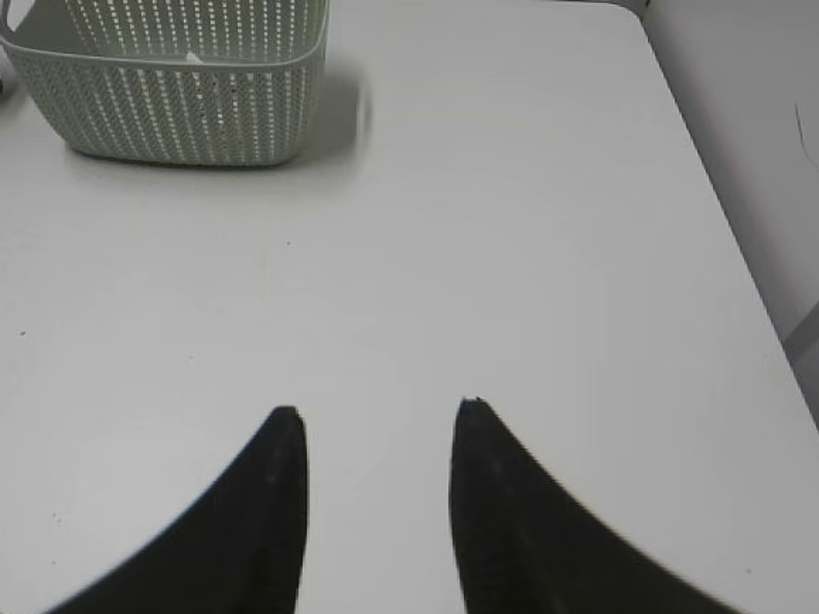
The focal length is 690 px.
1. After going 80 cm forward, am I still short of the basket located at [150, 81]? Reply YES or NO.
NO.
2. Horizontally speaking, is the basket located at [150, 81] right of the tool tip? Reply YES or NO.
NO.
